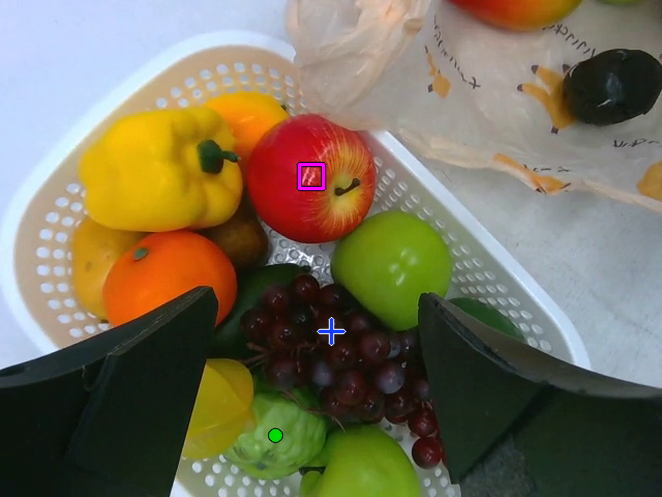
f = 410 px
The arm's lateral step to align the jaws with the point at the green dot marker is 3 centimetres to the left.
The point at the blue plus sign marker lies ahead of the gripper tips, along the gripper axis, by 4 centimetres.
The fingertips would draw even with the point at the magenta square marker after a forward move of 9 centimetres.
